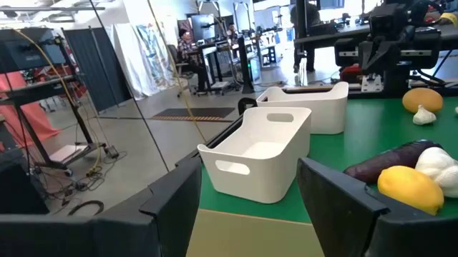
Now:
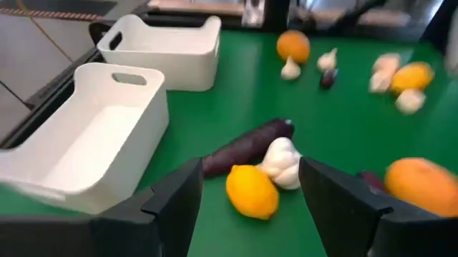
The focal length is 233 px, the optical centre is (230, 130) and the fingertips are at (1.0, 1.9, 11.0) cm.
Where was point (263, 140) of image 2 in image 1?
[410, 153]
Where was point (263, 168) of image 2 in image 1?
[418, 170]
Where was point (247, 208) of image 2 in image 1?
[408, 195]
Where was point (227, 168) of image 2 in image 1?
[375, 178]
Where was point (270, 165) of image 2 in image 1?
[427, 167]
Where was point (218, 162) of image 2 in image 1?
[366, 170]
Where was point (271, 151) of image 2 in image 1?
[425, 156]
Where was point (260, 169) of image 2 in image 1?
[415, 170]
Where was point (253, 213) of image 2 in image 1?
[416, 200]
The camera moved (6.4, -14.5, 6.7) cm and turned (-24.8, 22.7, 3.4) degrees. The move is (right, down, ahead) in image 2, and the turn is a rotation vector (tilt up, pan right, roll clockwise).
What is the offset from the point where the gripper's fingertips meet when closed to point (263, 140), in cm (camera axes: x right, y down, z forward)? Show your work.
Same point in image 1: (410, 153)
Lens distortion: small
With the camera's turn undone = (410, 153) rotated by (24.8, -22.7, -3.4) degrees = (295, 46)
Disparity in y = 46 - 140 = -94 px
Pixels from centre = 46 - 130 = -84 px
Depth = (focal length * move down - pixels from centre * move ahead) / disparity = (233 * (-14.5) - (-84) * 6.7) / (-94) = (-3378.5 - (-562.8)) / (-94) = -2815.7 / (-94) = 30.0 cm
Right of the camera = (x - centre x) * depth / focal length = (263 - 230) * 30.0 / 233 = 4.2 cm
Down from the camera = (y - centre y) * depth / focal length = (140 - 130) * 30.0 / 233 = 1.3 cm
Offset = (right, down, depth) - fingertips = (4.2, 1.3, 30.0) - (1.0, 1.9, 11.0) = (3.2, -0.6, 19.0) cm
Between the fingers? no
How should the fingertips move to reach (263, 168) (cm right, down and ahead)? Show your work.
Same point in image 1: (418, 170)
Lens distortion: small
With the camera's turn undone = (418, 170) rotated by (24.8, -22.7, -3.4) degrees = (299, 61)
Disparity in y = 61 - 168 = -107 px
Pixels from centre = 61 - 130 = -69 px
Depth = (focal length * move down - pixels from centre * move ahead) / disparity = (233 * (-14.5) - (-69) * 6.7) / (-107) = (-3378.5 - (-462.3)) / (-107) = -2916.2 / (-107) = 27.3 cm
Right of the camera = (x - centre x) * depth / focal length = (263 - 230) * 27.3 / 233 = 3.9 cm
Down from the camera = (y - centre y) * depth / focal length = (168 - 130) * 27.3 / 233 = 4.5 cm
Offset = (right, down, depth) - fingertips = (3.9, 4.5, 27.3) - (1.0, 1.9, 11.0) = (2.9, 2.6, 16.3) cm
Between the fingers? no
